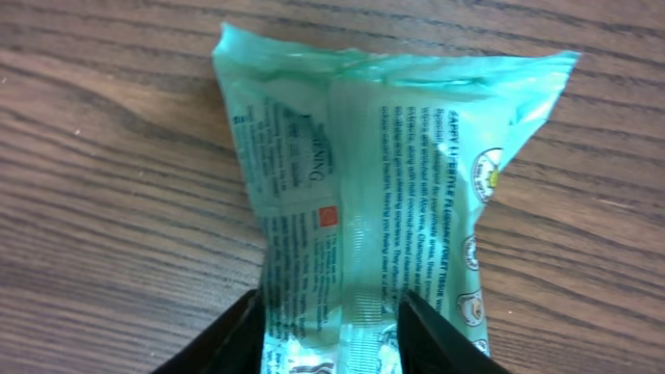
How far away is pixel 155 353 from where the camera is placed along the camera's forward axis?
0.127 m

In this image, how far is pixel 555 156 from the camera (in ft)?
0.370

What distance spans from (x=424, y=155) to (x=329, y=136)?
2.5 cm

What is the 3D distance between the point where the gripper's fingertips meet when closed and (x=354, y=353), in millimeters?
14

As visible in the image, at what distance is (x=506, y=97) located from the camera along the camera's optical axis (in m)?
0.095

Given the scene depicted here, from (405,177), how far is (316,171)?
23 mm

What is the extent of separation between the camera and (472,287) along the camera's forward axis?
0.092 m

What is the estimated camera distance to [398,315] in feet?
0.309

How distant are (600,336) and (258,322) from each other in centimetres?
13.0

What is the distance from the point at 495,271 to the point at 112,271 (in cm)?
13.8

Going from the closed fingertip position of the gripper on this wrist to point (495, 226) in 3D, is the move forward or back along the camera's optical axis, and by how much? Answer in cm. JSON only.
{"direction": "forward", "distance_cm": 2.3}

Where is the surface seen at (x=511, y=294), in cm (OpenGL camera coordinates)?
(6.7, -4.0, -12.4)

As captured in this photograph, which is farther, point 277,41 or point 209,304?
point 209,304

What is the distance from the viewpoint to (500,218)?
0.385 ft

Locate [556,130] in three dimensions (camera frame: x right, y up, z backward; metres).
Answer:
(0.075, 0.018, -0.111)

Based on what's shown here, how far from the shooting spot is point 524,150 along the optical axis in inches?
4.41

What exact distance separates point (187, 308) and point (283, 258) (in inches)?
2.26

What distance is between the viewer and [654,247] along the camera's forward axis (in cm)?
12.0

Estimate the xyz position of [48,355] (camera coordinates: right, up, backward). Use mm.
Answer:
(-107, -65, -127)

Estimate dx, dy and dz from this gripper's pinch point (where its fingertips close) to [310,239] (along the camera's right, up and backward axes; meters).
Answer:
(-0.005, 0.020, 0.005)

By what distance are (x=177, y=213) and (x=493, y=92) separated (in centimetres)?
10.7

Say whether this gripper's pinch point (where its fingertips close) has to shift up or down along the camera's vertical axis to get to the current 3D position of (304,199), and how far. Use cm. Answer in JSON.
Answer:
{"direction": "up", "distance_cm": 3.1}

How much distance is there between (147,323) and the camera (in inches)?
4.90

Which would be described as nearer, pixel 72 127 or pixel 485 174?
pixel 485 174
